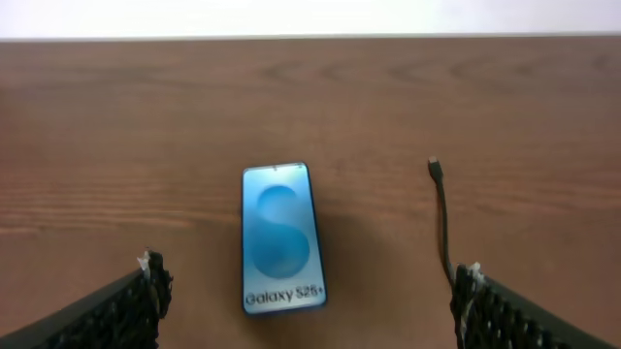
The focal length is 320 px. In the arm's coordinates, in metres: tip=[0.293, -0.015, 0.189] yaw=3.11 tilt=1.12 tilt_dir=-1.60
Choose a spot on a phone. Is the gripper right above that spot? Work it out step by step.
Phone: pixel (281, 237)
Where the gripper would land: below the image
Offset right in the image ≈ -0.026 m
Offset up in the image ≈ 0.109 m
Image right, in the arm's axes = (cos(yaw), sin(yaw)) = (cos(3.11), sin(3.11)) = (-1.000, 0.032)
Image up, in the arm's axes = (-sin(yaw), cos(yaw)) = (-0.032, -1.000)
Move = offset right · image right + offset up · image up = -0.026 · (-1.000, 0.032) + 0.109 · (-0.032, -1.000) = (0.023, -0.110) m
Goal = tip + move = (0.293, -0.015) + (0.023, -0.110) = (0.316, -0.125) m
Distance to move = √(0.023² + (-0.110)²) = 0.112 m
Lined up (within 0.02 m)? 0.112 ≥ 0.02, so no
